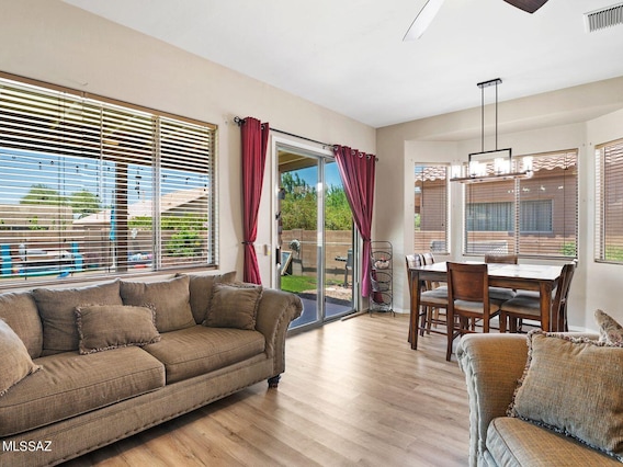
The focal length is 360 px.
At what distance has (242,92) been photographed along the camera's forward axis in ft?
12.7

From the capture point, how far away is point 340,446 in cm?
214

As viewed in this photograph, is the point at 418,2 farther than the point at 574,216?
No

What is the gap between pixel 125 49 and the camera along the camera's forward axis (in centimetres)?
297

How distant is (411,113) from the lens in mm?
5224

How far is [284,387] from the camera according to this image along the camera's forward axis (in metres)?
2.93

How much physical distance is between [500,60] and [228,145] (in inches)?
114

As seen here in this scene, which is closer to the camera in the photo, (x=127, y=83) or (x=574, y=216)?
(x=127, y=83)

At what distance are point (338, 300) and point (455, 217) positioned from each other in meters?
2.32

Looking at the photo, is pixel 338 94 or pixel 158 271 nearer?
pixel 158 271

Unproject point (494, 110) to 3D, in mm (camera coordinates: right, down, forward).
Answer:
(2468, -1669, 4851)

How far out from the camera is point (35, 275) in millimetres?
2599

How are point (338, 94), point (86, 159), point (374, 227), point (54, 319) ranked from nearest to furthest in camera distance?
1. point (54, 319)
2. point (86, 159)
3. point (338, 94)
4. point (374, 227)

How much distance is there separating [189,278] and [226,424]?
1247 millimetres

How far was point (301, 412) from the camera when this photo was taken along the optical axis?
252cm

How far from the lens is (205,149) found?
3.64m

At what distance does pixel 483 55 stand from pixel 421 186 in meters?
2.50

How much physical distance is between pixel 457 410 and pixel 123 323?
242 cm

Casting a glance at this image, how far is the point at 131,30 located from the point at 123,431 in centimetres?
304

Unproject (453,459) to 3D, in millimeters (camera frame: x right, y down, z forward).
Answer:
(797, 1271, 2013)

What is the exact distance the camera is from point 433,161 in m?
5.71

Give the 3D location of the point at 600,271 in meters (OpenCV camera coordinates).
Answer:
(3.62, 0.47, 4.51)

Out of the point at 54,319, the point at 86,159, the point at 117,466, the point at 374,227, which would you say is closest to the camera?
the point at 117,466
